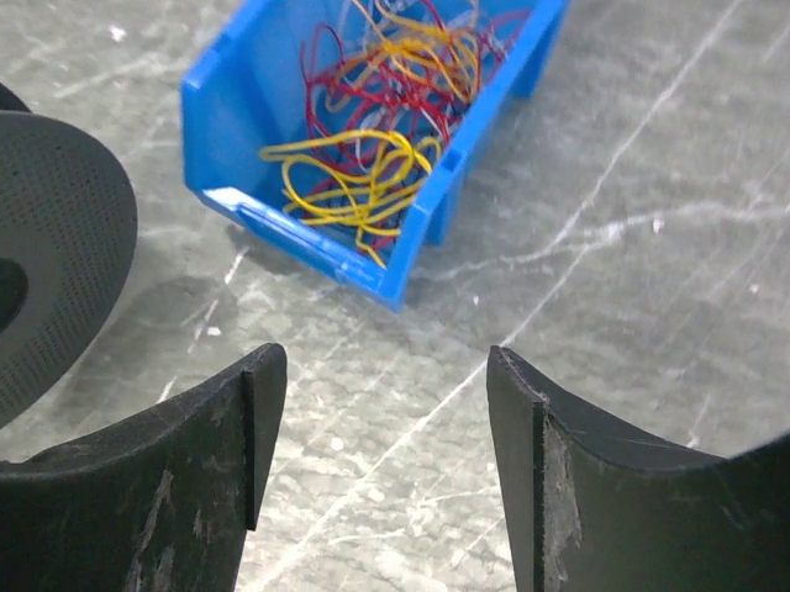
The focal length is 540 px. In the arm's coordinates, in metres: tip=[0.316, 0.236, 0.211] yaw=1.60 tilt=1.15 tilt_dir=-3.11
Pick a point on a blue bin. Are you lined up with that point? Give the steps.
Blue bin: pixel (241, 83)
Going straight down, the gripper lands at: (402, 409)
Gap right in the image ≈ -0.093 m
Gap up in the image ≈ 0.179 m
Image right, in the arm's axes = (cos(yaw), sin(yaw)) = (cos(1.60), sin(1.60)) = (-0.029, 1.000)
Image up, in the arm's axes = (-sin(yaw), cos(yaw)) = (-1.000, -0.029)
Move = gap right · image right + gap up · image up = -0.093 · (-0.029, 1.000) + 0.179 · (-1.000, -0.029) = (-0.176, -0.098) m
New position = tip + move = (0.316, 0.236) + (-0.176, -0.098) = (0.140, 0.138) m
Distance to move = √((-0.176)² + (-0.098)²) = 0.201 m
Lined up (within 0.02 m)? 0.201 ≥ 0.02, so no
